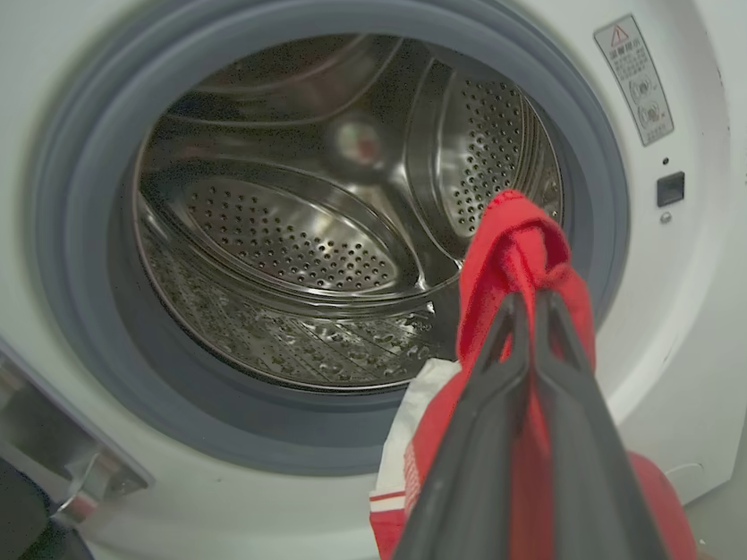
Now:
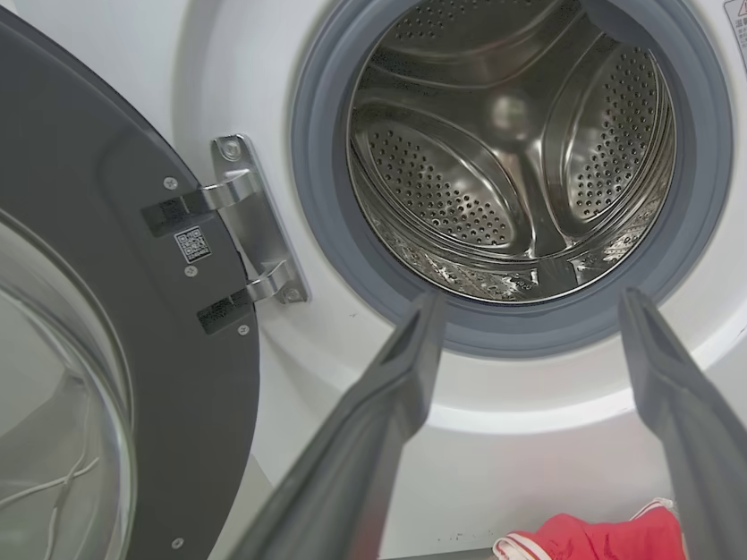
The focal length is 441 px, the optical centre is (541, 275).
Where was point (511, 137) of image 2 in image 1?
[367, 167]
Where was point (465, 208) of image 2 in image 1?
[332, 255]
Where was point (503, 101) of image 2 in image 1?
[347, 130]
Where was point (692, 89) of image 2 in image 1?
[575, 136]
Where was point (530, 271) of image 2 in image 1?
[425, 306]
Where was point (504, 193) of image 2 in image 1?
[372, 229]
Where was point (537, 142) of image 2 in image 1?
[399, 166]
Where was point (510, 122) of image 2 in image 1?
[361, 150]
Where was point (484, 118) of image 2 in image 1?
[328, 152]
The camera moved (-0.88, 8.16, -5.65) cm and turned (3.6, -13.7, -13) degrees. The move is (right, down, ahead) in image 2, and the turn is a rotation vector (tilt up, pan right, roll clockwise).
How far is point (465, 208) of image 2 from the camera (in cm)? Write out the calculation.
Same point in image 1: (332, 255)
Lens distortion: small
Corrected for the turn = (332, 255) rotated by (-3.6, 13.7, 13) degrees = (456, 252)
Parallax in y = 252 − 208 = 44 px
Pixels from centre = 252 − 275 = -23 px
Depth = (focal length × move down − pixels from centre × move ahead) ÷ parallax = (441 × 8.16 − (-23) × (-5.65)) ÷ 44 = (3598.56 − 129.95) ÷ 44 = 3468.61 ÷ 44 = 78.8 cm
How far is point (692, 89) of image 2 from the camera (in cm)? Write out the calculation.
Same point in image 1: (575, 136)
Lens distortion: small
Corrected for the turn = (575, 136) rotated by (-3.6, 13.7, 13) degrees = (712, 183)
Parallax in y = 183 − 89 = 94 px
Pixels from centre = 183 − 275 = -92 px
Depth = (focal length × move down − pixels from centre × move ahead) ÷ parallax = (441 × 8.16 − (-92) × (-5.65)) ÷ 94 = (3598.56 − 519.8) ÷ 94 = 3078.76 ÷ 94 = 32.8 cm
